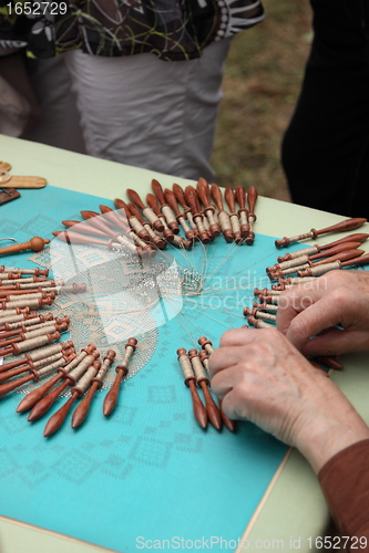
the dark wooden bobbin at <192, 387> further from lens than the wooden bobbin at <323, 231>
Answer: No
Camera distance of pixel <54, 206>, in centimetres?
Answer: 94.5 centimetres
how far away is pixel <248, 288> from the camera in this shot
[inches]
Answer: 34.0 inches
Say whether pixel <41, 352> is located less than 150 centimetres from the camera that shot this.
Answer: Yes
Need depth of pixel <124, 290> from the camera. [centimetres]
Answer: 85.4 centimetres
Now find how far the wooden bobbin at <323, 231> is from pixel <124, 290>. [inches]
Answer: 9.6 inches
